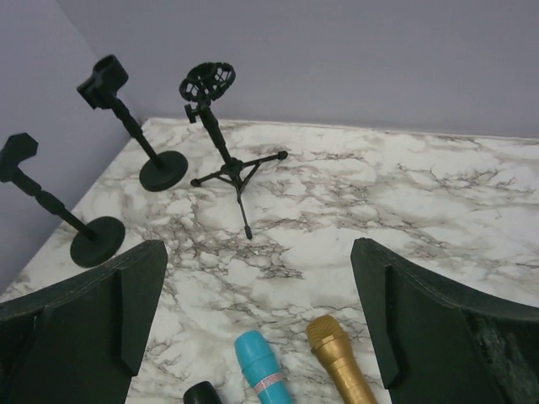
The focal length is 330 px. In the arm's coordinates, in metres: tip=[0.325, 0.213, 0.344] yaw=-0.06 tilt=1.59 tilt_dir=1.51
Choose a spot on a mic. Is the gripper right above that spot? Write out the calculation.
Mic: pixel (257, 359)
Going straight down, the gripper lands at: (335, 395)
Offset right in the image ≈ -0.084 m
Offset up in the image ≈ 0.035 m
Image right, in the arm's axes = (cos(yaw), sin(yaw)) = (cos(-0.06), sin(-0.06)) = (0.998, -0.060)
Image up, in the arm's axes = (-sin(yaw), cos(yaw)) = (0.060, 0.998)
Move = offset right × image right + offset up × image up = -0.084 × (0.998, -0.060) + 0.035 × (0.060, 0.998) = (-0.082, 0.040) m
New position = tip + move = (0.325, 0.213) + (-0.082, 0.040) = (0.243, 0.253) m
Length of the move = √((-0.082)² + 0.040²) = 0.091 m
Lined up (within 0.02 m)? 0.091 ≥ 0.02, so no
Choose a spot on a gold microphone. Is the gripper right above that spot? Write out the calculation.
Gold microphone: pixel (328, 338)
Going straight down, the gripper lands at: (335, 395)
Offset right in the image ≈ 0.004 m
Offset up in the image ≈ 0.049 m
Image right, in the arm's axes = (cos(yaw), sin(yaw)) = (cos(-0.06), sin(-0.06)) = (0.998, -0.060)
Image up, in the arm's axes = (-sin(yaw), cos(yaw)) = (0.060, 0.998)
Move = offset right × image right + offset up × image up = 0.004 × (0.998, -0.060) + 0.049 × (0.060, 0.998) = (0.007, 0.049) m
New position = tip + move = (0.325, 0.213) + (0.007, 0.049) = (0.332, 0.262) m
Length of the move = √(0.007² + 0.049²) = 0.049 m
Lined up (within 0.02 m)? 0.049 ≥ 0.02, so no
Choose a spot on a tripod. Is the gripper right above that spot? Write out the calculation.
Tripod: pixel (208, 80)
Going straight down, the gripper lands at: (335, 395)
Offset right in the image ≈ -0.121 m
Offset up in the image ≈ 0.400 m
Image right, in the arm's axes = (cos(yaw), sin(yaw)) = (cos(-0.06), sin(-0.06)) = (0.998, -0.060)
Image up, in the arm's axes = (-sin(yaw), cos(yaw)) = (0.060, 0.998)
Move = offset right × image right + offset up × image up = -0.121 × (0.998, -0.060) + 0.400 × (0.060, 0.998) = (-0.097, 0.406) m
New position = tip + move = (0.325, 0.213) + (-0.097, 0.406) = (0.228, 0.619) m
Length of the move = √((-0.097)² + 0.406²) = 0.417 m
Lined up (within 0.02 m)? 0.417 ≥ 0.02, so no
